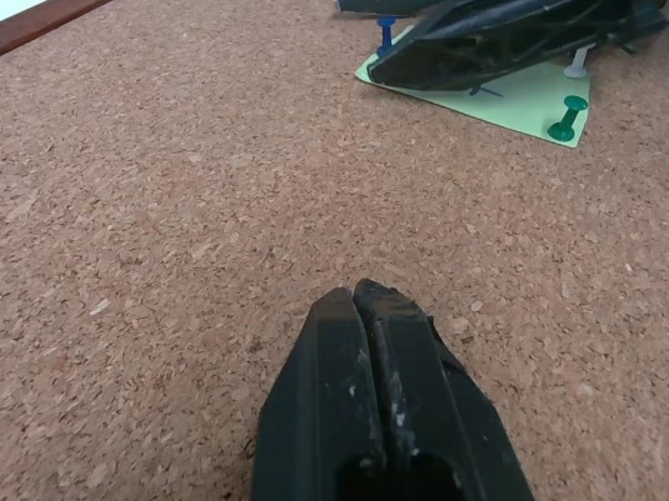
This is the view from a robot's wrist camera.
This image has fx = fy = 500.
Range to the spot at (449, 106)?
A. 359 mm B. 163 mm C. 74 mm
B
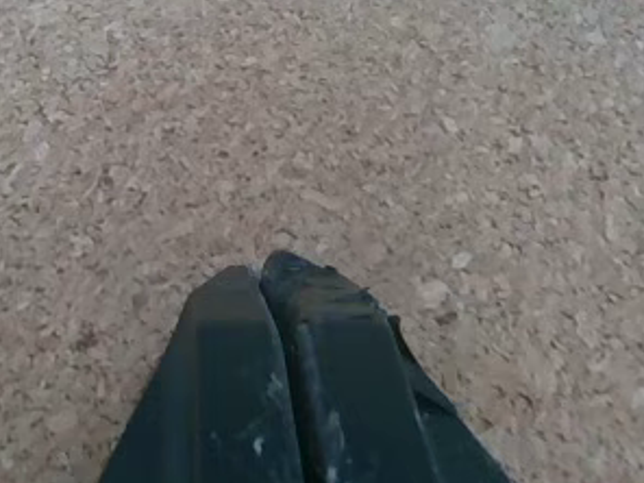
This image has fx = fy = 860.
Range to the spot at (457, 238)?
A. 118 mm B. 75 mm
A
